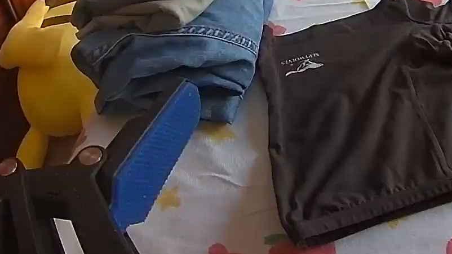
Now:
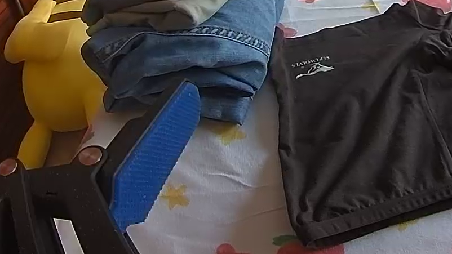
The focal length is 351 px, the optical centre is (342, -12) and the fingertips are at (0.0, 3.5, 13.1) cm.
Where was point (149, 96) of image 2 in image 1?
[140, 98]
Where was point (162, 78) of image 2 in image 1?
[151, 79]
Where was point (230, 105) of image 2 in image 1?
[219, 105]
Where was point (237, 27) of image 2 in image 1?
[224, 27]
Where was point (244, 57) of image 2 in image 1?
[232, 56]
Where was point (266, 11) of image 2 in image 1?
[254, 10]
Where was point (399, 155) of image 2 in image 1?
[390, 152]
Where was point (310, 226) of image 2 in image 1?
[300, 225]
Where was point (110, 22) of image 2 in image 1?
[99, 25]
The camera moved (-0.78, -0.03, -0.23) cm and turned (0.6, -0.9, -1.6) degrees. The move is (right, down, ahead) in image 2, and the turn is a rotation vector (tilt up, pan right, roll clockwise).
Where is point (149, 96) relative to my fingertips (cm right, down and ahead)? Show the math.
Same point in image 1: (140, 98)
Lens distortion: too large to triangulate
Depth ~ 26.8 cm
Right of the camera ~ -17.2 cm
Down from the camera ~ 9.7 cm
From the fingertips = (right, down, depth) - fingertips = (-17.2, 9.7, 26.8) - (0.0, 3.5, 13.1) = (-17.2, 6.2, 13.7) cm
Between the fingers? no
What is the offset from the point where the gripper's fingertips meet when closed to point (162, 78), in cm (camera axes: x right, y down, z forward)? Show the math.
Same point in image 1: (151, 79)
Lens distortion: too large to triangulate
Depth ~ 26.4 cm
Right of the camera ~ -15.4 cm
Down from the camera ~ 7.7 cm
From the fingertips = (right, down, depth) - fingertips = (-15.4, 7.7, 26.4) - (0.0, 3.5, 13.1) = (-15.4, 4.2, 13.3) cm
Between the fingers? no
